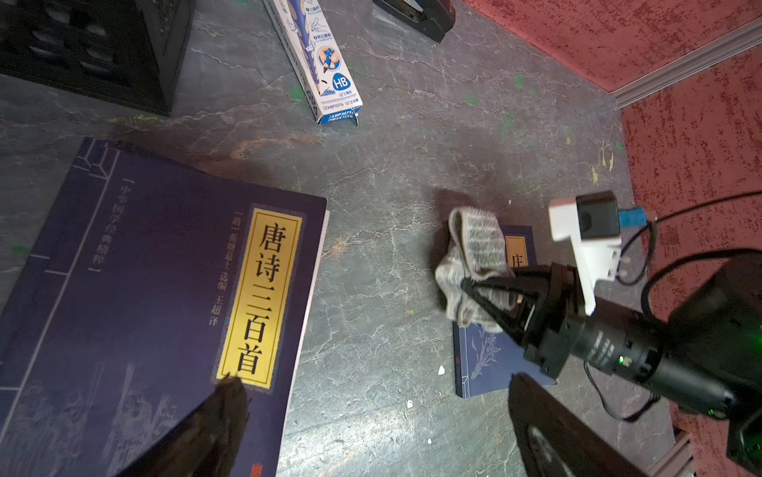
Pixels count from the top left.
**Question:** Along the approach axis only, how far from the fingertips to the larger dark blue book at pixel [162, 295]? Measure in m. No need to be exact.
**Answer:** 0.05m forward.

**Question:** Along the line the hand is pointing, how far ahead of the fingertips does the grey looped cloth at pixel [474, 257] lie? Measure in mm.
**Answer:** 179mm from the fingertips.

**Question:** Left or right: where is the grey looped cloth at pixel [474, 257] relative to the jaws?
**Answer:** Going by the photo, right.

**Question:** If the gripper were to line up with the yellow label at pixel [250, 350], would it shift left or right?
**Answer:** Hmm, left.

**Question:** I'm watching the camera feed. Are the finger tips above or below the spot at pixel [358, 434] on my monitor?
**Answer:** The finger tips appear above the spot at pixel [358, 434] in the picture.

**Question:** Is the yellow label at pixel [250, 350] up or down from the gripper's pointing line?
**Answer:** In gripper coordinates, the vertical direction toward the yellow label at pixel [250, 350] is down.

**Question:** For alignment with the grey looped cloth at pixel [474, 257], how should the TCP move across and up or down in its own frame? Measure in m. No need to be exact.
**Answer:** In the gripper's own frame, pointing the fingers straight at the grey looped cloth at pixel [474, 257] calls for a shift of 0.10m right and 0.06m down.

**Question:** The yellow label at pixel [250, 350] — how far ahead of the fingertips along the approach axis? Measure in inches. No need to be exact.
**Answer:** Approx. 2in.

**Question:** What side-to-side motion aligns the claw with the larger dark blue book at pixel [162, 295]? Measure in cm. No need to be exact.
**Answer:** 12cm left to line up with the larger dark blue book at pixel [162, 295].

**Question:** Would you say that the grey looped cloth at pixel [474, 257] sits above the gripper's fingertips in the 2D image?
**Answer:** Yes.

